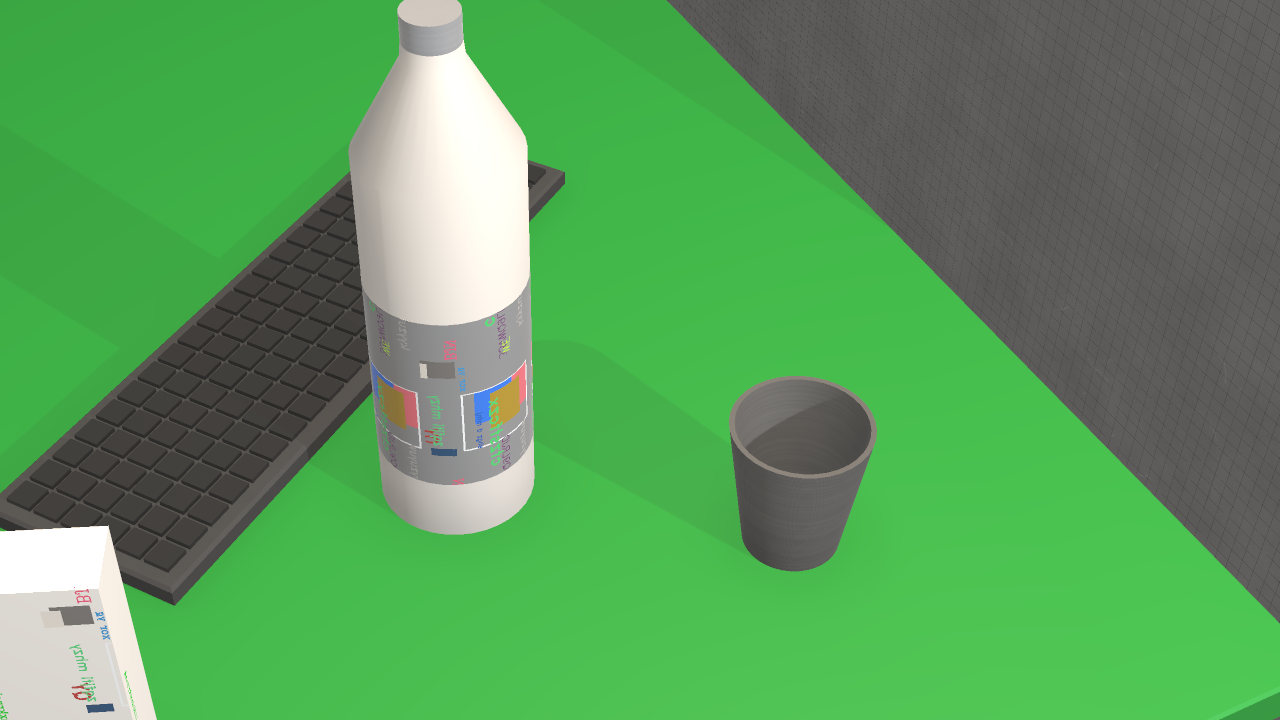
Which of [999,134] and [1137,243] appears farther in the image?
[999,134]

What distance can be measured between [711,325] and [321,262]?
0.834 ft

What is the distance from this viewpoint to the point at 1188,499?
1209mm

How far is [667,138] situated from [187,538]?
0.491 meters

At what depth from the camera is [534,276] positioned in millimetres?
1195

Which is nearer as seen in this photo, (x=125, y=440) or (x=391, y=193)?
(x=391, y=193)

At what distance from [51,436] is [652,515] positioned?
358 millimetres

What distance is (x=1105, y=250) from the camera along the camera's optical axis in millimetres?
1211

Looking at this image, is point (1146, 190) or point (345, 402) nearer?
point (345, 402)

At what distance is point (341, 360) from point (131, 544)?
17.9 cm

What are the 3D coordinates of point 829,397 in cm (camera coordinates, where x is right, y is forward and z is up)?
(10.4, 100.0, -2.1)

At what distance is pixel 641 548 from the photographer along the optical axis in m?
1.019

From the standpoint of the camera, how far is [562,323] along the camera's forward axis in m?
1.160

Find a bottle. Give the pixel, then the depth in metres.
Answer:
(446, 282), 0.901 metres

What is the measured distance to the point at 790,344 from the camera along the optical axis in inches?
45.30

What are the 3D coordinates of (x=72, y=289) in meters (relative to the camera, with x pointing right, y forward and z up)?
(-0.365, 1.174, 0.045)

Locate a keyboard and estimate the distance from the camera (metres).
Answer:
(221, 407), 1.071 metres

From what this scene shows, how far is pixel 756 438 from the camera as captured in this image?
1011 mm

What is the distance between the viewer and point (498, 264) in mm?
909
